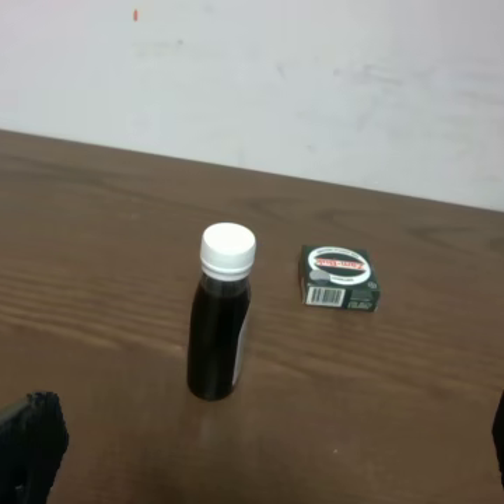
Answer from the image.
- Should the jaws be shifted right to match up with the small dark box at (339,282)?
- yes
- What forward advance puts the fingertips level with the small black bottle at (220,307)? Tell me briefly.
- About 5.8 in, forward only.
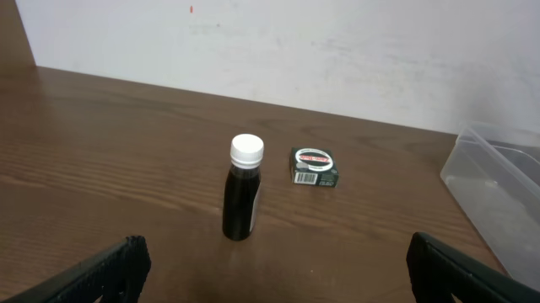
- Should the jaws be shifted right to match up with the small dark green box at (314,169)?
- yes
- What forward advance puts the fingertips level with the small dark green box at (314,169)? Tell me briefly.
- About 10.2 in, forward only.
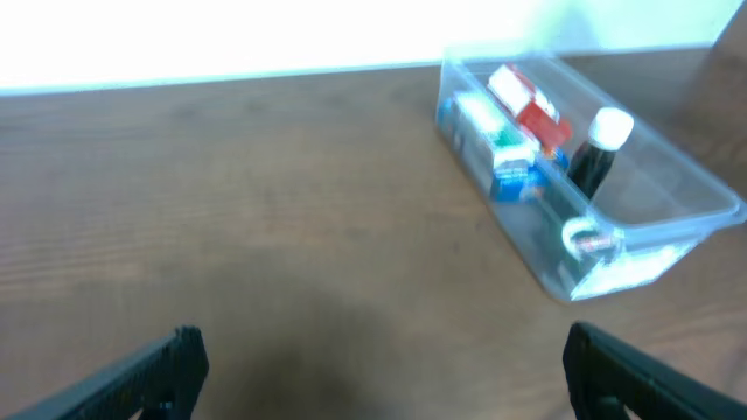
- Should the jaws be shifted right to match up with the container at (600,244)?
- yes
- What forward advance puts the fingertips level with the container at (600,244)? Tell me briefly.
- About 6.1 in, forward only.
